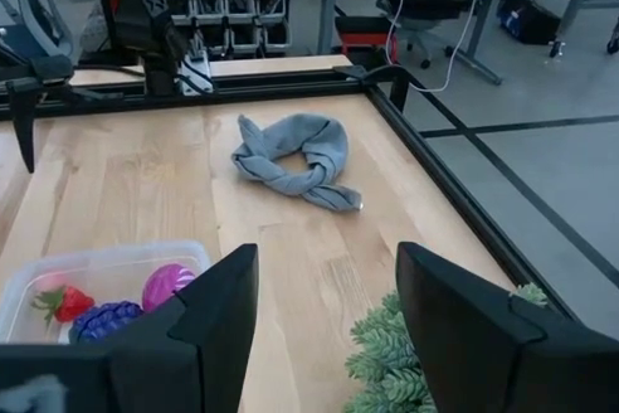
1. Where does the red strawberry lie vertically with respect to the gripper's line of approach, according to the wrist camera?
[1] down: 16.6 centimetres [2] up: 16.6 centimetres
1
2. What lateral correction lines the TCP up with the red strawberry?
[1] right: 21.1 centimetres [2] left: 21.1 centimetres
2
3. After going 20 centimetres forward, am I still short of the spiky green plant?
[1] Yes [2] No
2
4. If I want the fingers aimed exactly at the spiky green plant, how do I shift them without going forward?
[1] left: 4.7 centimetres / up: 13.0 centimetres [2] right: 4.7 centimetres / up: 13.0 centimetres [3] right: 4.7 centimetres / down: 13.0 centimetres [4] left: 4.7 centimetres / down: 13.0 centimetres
3
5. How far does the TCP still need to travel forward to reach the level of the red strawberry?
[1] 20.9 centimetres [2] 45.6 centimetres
1
